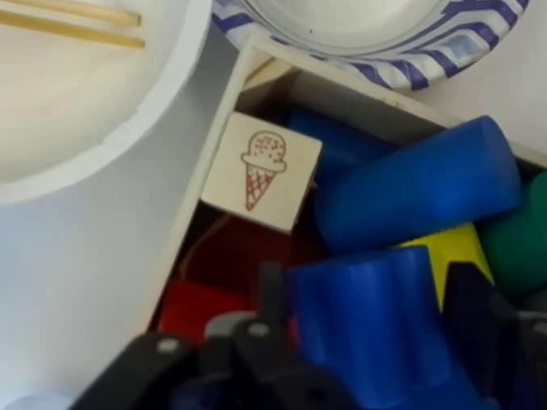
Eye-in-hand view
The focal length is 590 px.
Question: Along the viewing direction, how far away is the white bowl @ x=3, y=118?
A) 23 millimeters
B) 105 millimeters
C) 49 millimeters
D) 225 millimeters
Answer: D

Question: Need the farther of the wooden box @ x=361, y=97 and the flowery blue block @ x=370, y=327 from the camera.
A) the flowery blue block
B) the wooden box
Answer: B

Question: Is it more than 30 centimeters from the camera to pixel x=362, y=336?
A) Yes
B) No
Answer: B

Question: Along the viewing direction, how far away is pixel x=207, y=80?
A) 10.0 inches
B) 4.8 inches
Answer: A

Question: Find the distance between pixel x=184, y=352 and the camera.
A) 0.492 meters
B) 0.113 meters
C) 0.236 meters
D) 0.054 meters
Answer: B

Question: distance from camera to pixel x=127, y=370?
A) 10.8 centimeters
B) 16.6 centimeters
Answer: A

